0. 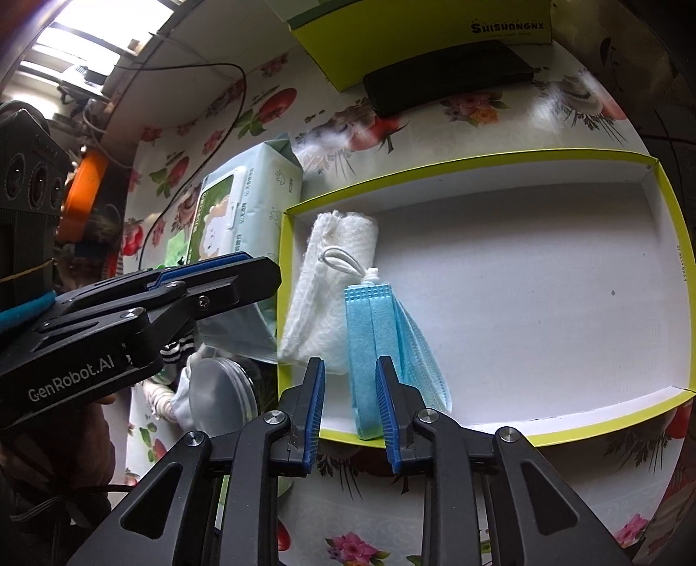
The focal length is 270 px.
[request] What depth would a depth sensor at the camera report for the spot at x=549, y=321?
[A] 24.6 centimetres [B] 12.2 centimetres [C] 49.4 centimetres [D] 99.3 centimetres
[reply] [B]
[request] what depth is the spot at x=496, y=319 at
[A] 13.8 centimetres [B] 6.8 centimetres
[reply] [A]
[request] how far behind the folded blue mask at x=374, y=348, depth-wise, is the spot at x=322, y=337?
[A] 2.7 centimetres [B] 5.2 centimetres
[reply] [A]
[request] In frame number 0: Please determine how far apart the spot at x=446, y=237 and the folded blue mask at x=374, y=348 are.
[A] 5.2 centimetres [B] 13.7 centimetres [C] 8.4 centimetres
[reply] [C]
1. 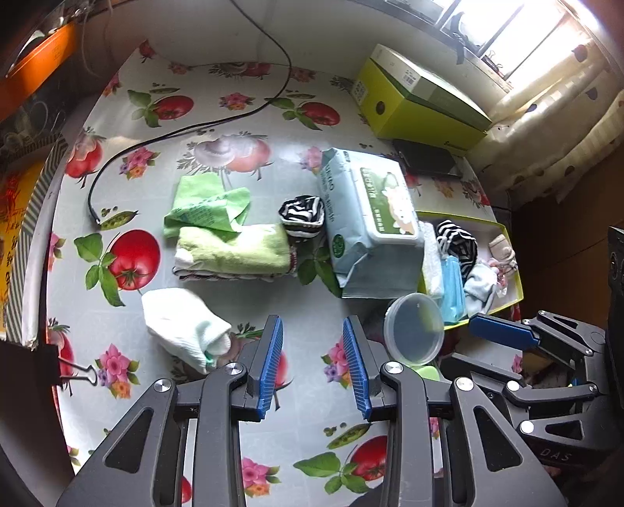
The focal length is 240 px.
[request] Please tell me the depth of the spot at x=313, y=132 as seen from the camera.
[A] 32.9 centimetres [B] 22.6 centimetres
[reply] [A]
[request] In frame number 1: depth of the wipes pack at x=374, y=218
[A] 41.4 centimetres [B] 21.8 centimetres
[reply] [B]
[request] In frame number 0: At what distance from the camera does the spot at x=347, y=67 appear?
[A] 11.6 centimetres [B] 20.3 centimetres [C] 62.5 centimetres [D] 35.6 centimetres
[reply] [B]
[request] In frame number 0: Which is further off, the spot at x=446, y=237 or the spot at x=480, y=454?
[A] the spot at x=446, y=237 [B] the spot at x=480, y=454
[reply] [A]
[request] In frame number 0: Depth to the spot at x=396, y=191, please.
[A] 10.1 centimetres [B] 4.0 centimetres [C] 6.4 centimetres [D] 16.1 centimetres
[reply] [D]
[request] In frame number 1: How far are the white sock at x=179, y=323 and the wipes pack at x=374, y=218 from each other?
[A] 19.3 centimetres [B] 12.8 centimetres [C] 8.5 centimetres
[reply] [A]
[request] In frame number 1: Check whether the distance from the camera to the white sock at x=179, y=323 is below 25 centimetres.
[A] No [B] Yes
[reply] [B]
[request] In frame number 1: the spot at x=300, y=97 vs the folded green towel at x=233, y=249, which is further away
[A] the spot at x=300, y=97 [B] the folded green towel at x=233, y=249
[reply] [A]
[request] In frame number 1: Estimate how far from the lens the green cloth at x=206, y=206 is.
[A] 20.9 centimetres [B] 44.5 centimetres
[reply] [A]
